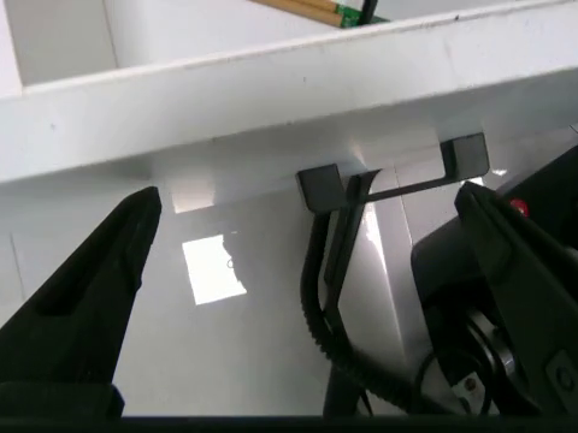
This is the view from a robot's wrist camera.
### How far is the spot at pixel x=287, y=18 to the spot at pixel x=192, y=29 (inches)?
2.6 inches.

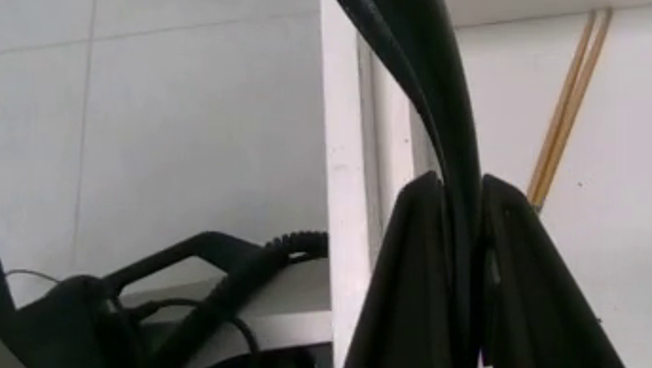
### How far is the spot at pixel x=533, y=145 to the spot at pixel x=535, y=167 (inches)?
0.7 inches.

